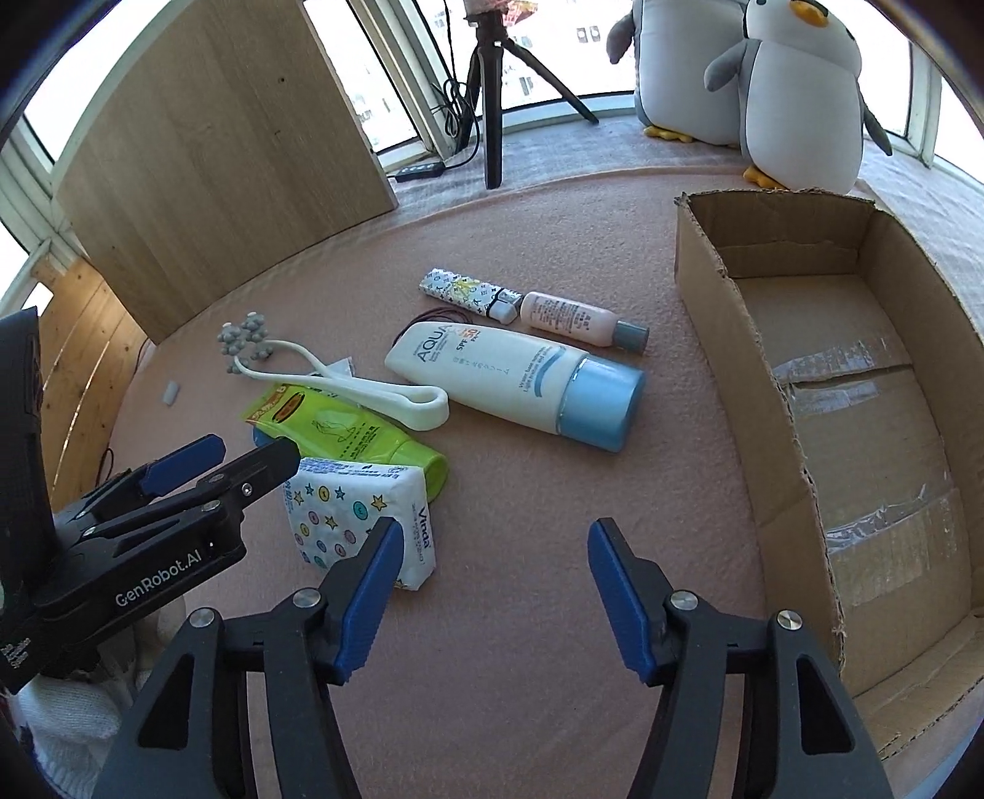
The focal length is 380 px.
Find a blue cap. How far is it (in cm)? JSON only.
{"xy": [603, 392], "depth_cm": 15.9}
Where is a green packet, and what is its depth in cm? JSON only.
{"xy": [329, 428], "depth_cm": 20.6}
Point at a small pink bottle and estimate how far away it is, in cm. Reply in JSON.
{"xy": [585, 322], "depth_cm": 19.1}
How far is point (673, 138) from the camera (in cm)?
29.4
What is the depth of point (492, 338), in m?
0.19
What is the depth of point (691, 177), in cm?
25.1
